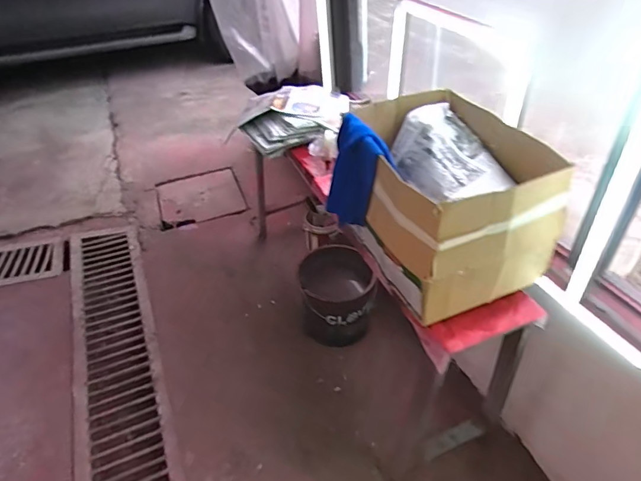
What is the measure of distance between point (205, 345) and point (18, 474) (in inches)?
28.31

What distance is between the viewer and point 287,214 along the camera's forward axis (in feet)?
7.53

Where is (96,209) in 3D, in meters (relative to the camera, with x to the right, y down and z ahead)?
(-1.295, -0.180, 2.543)

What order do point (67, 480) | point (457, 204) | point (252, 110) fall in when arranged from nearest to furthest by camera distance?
1. point (457, 204)
2. point (67, 480)
3. point (252, 110)

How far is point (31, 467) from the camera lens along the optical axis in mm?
1451

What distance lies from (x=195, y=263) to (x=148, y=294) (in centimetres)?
32.2

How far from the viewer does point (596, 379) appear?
3.543 feet

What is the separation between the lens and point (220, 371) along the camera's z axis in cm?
169.8

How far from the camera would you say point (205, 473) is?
1425 millimetres

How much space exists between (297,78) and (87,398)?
1951mm

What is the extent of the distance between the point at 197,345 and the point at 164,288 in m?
0.38

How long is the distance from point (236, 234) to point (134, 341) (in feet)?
2.59

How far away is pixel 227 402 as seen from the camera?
1603mm

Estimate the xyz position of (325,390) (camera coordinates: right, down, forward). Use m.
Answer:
(0.018, 0.543, 1.592)

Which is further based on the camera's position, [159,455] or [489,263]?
[159,455]

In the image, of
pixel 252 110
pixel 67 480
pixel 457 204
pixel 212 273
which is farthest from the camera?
pixel 212 273

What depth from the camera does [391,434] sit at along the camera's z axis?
1430mm

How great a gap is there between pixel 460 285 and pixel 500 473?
0.82 metres

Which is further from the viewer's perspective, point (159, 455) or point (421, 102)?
point (159, 455)

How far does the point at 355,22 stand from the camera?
1787 mm

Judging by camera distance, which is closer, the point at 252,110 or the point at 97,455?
the point at 97,455

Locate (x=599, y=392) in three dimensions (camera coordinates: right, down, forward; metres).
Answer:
(0.691, 0.376, 1.090)

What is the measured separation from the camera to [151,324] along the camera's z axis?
1.90 m
